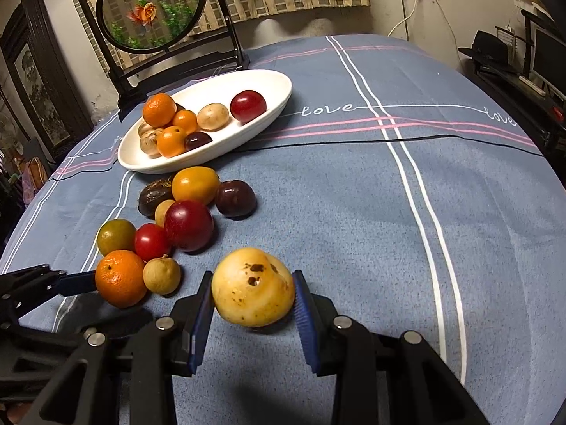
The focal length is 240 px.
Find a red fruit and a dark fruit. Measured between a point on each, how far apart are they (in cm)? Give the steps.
Red fruit: pixel (190, 225), depth ≈ 16.1 cm
Dark fruit: pixel (235, 199), depth ≈ 17.7 cm
Gap across the image ≈ 3.6 cm
Depth gap = 17.7 − 16.1 = 1.6 cm
Distance = √(gap across the image² + depth gap²) = √(3.6² + 1.6²) = 3.9 cm
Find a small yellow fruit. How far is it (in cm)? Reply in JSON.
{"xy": [161, 272], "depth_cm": 14.8}
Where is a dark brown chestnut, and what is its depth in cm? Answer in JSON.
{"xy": [157, 192], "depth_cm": 20.6}
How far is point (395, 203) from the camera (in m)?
0.152
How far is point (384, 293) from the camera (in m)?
0.118
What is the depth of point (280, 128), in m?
0.254
